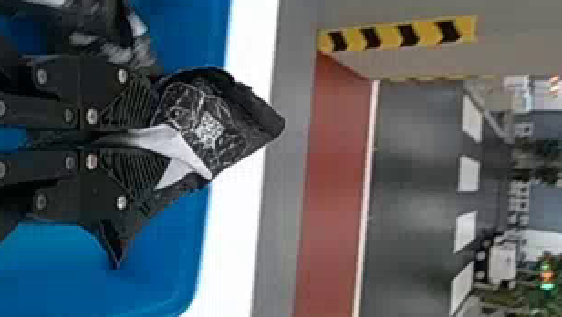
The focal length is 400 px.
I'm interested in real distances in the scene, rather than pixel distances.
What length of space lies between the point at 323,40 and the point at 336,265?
1.488m

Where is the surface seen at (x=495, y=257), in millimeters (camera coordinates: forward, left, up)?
(7525, -4109, -1904)

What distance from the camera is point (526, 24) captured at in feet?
5.158

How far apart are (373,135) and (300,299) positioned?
1.371 m

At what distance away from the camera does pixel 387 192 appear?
11.429 ft

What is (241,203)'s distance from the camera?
536 millimetres

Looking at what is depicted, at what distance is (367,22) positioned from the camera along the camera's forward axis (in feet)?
6.435

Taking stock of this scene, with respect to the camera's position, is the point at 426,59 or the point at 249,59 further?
the point at 426,59

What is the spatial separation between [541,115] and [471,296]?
713.7 centimetres

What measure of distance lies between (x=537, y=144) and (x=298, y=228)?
12.264 meters

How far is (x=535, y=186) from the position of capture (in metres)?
11.690

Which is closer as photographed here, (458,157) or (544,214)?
(458,157)

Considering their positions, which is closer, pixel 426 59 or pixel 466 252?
pixel 426 59

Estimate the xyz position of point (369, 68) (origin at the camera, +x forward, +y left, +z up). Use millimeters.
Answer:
(2446, -557, 569)

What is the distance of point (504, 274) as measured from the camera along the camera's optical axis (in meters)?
7.445

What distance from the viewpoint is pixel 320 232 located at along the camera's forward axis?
97.88 inches

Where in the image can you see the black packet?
[216, 126]

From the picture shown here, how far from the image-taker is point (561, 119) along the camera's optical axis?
11.337m
